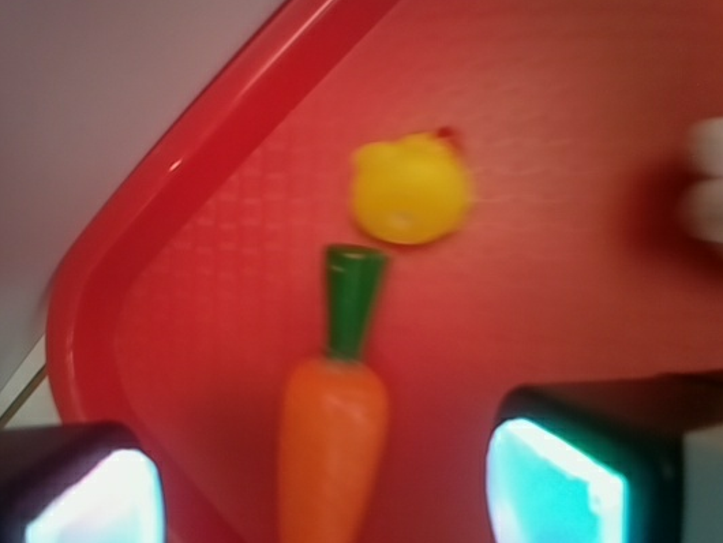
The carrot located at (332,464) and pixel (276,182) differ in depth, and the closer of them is the carrot located at (332,464).
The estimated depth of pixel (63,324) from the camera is 14.6 cm.
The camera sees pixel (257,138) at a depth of 14.5 cm.
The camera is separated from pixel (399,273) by 13.9 cm.
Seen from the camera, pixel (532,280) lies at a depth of 13.4 cm.
